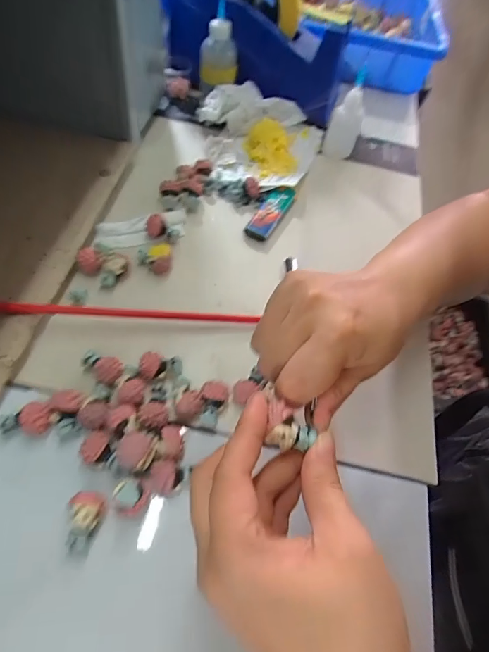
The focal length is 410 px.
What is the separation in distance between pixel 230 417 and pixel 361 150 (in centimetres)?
35.4

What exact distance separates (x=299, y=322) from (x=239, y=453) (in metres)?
0.072

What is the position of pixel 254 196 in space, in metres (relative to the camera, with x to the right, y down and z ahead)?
(0.009, -0.127, 0.406)

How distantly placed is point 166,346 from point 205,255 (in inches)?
3.72

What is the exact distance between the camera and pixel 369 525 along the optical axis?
0.857ft

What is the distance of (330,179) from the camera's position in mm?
440

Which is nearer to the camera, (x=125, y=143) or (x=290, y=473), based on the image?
(x=290, y=473)

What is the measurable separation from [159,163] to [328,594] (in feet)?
1.318

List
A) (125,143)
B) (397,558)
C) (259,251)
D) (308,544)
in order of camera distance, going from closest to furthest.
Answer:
(308,544) < (397,558) < (259,251) < (125,143)

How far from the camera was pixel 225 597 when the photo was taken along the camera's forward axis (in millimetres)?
142

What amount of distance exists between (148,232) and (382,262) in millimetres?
201

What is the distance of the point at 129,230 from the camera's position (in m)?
0.364

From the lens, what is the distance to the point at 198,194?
395mm

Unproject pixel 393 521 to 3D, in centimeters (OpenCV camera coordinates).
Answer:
(9.5, 12.4, 26.3)

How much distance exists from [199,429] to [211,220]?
7.94 inches

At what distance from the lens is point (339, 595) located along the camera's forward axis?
141mm

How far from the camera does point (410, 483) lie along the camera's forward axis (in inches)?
10.77

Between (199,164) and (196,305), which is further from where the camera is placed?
(199,164)

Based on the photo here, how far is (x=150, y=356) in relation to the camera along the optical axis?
0.291 meters

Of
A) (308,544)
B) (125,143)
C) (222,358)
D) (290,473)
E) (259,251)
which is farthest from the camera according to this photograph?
(125,143)

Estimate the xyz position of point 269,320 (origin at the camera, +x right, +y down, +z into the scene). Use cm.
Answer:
(1.4, -0.3, 22.6)

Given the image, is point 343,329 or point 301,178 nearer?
point 343,329

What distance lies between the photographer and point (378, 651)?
13.8cm
